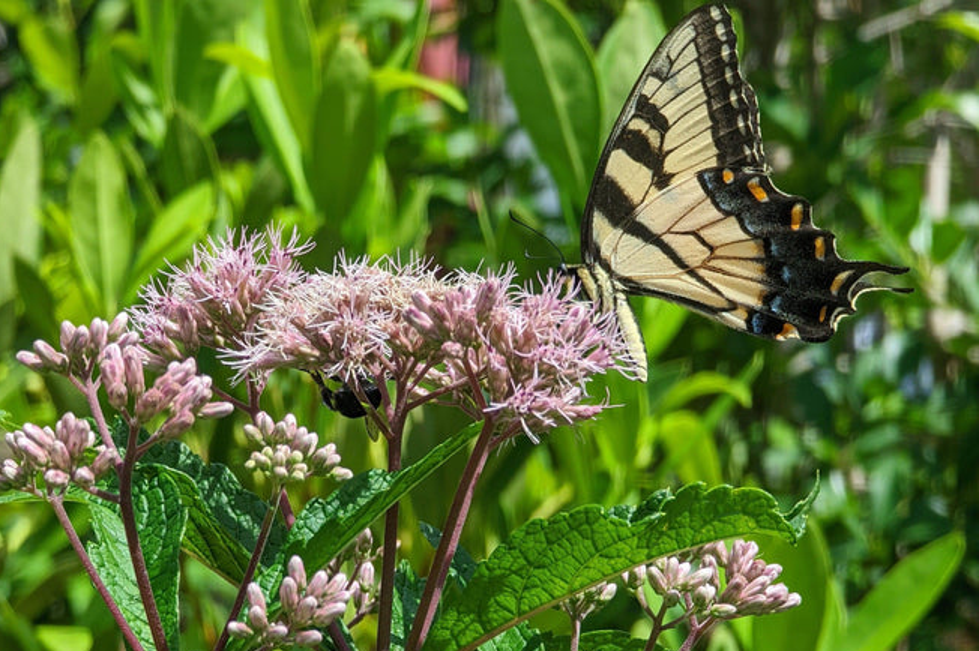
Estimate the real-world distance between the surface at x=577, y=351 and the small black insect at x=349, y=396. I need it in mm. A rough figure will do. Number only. 42
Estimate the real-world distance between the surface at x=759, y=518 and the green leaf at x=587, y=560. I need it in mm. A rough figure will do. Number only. 28
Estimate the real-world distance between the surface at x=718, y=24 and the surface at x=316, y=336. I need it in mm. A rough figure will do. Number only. 188
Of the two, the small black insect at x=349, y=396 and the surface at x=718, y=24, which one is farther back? surface at x=718, y=24
